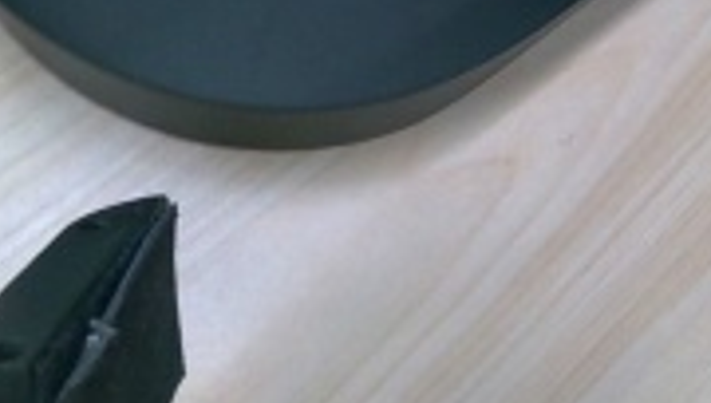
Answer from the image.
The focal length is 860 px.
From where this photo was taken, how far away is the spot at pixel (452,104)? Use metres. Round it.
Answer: 0.19 metres
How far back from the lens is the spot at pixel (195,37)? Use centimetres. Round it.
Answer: 19 centimetres
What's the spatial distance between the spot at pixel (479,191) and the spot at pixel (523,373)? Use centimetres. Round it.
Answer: 4 centimetres
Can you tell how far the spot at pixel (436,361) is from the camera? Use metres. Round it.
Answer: 0.18 metres
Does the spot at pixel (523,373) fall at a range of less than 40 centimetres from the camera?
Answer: yes
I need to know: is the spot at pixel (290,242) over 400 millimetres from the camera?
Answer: no
